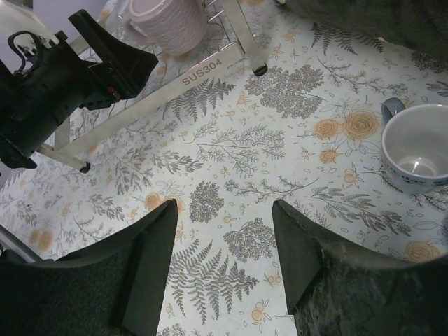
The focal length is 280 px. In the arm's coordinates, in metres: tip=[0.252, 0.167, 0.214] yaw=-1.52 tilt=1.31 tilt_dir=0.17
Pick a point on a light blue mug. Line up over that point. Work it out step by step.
Light blue mug: pixel (414, 138)
Where the gripper would land: (303, 250)
Error right in the image ~ 0.129 m
Error up in the image ~ 0.093 m
Image right, in the arm's axes = (cos(yaw), sin(yaw)) = (cos(-1.52), sin(-1.52)) = (0.051, -0.999)
Image up, in the arm's axes = (-sin(yaw), cos(yaw)) = (0.999, 0.051)
Move = error right * image right + error up * image up = 0.129 * (0.051, -0.999) + 0.093 * (0.999, 0.051) = (0.099, -0.124) m
Target = tip + move = (0.252, 0.167) + (0.099, -0.124) = (0.351, 0.043) m
Distance to move = sqrt(0.099**2 + (-0.124)**2) = 0.159 m
Lined up already (within 0.02 m)? 0.159 >= 0.02, so no
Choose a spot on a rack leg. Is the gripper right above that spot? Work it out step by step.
Rack leg: pixel (239, 22)
Where the gripper would land: (303, 250)
Error right in the image ~ -0.029 m
Error up in the image ~ 0.277 m
Image right, in the arm's axes = (cos(yaw), sin(yaw)) = (cos(-1.52), sin(-1.52)) = (0.051, -0.999)
Image up, in the arm's axes = (-sin(yaw), cos(yaw)) = (0.999, 0.051)
Move = error right * image right + error up * image up = -0.029 * (0.051, -0.999) + 0.277 * (0.999, 0.051) = (0.275, 0.043) m
Target = tip + move = (0.252, 0.167) + (0.275, 0.043) = (0.527, 0.210) m
Distance to move = sqrt(0.275**2 + 0.043**2) = 0.278 m
Lined up (within 0.02 m)? 0.278 >= 0.02, so no
